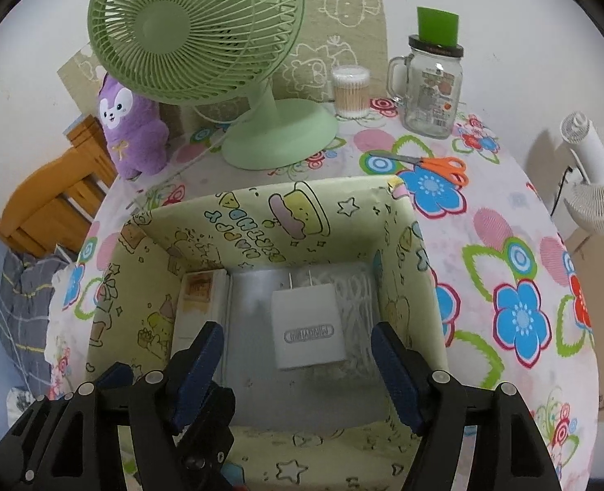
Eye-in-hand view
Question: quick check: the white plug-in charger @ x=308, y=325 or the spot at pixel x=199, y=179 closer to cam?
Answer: The white plug-in charger @ x=308, y=325 is closer.

